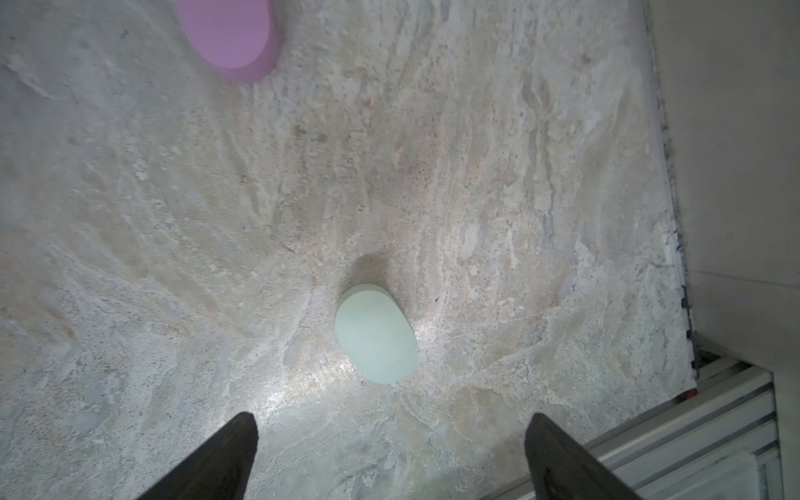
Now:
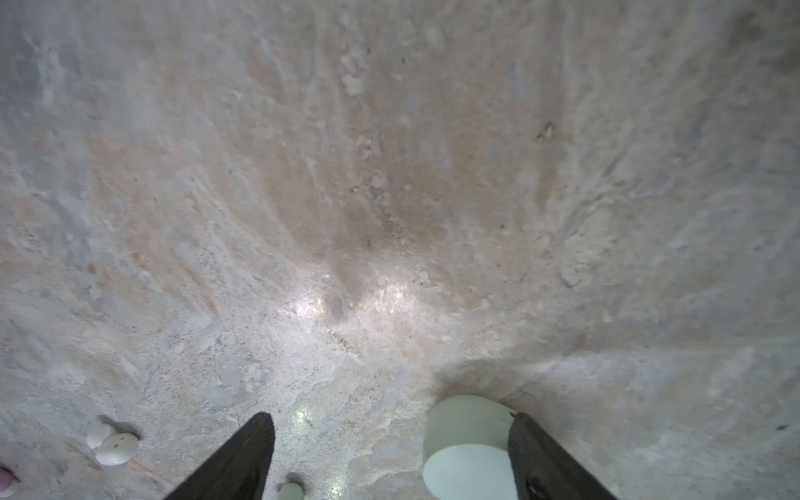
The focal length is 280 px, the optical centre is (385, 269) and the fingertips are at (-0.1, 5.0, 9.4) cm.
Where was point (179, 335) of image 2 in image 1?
[43, 369]
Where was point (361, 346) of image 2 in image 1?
[189, 328]
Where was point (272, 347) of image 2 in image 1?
[124, 352]
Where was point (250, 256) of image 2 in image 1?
[97, 285]
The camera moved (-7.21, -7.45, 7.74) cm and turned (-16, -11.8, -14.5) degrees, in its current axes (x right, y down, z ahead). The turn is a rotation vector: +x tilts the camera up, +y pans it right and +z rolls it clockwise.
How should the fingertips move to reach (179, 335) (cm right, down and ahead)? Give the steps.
Same point in image 1: (43, 369)
Lens distortion: small
Without the rotation = (43, 369) rotated by (16, 11.8, 14.5) degrees = (161, 214)
Shift in y = 214 − 335 = -121 px
Pixels from centre = 214 − 269 = -55 px
Depth = (focal length × move down − pixels from centre × move ahead) ÷ shift = (280 × (-7.45) − (-55) × 7.74) ÷ (-121) = (-2086 − (-425.7)) ÷ (-121) = -1660.3 ÷ (-121) = 13.7 cm
Right of the camera ≈ -10.1 cm
Down from the camera ≈ 2.9 cm
From the fingertips = (right, down, depth) − fingertips = (-10.1, 2.9, 13.7) − (-0.1, 5.0, 9.4) = (-10.0, -2.1, 4.3) cm
Is that point where the fingertips would close? no
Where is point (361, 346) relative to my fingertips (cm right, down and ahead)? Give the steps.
Same point in image 1: (189, 328)
Lens distortion: small
Without the rotation = (189, 328) rotated by (16, 11.8, 14.5) degrees = (266, 209)
Shift in y = 209 − 346 = -137 px
Pixels from centre = 209 − 269 = -60 px
Depth = (focal length × move down − pixels from centre × move ahead) ÷ shift = (280 × (-7.45) − (-60) × 7.74) ÷ (-137) = (-2086 − (-464.4)) ÷ (-137) = -1621.6 ÷ (-137) = 11.8 cm
Right of the camera ≈ -1.0 cm
Down from the camera ≈ 3.0 cm
From the fingertips = (right, down, depth) − fingertips = (-1.0, 3.0, 11.8) − (-0.1, 5.0, 9.4) = (-0.9, -2.0, 2.4) cm
Is that point where the fingertips would close? no
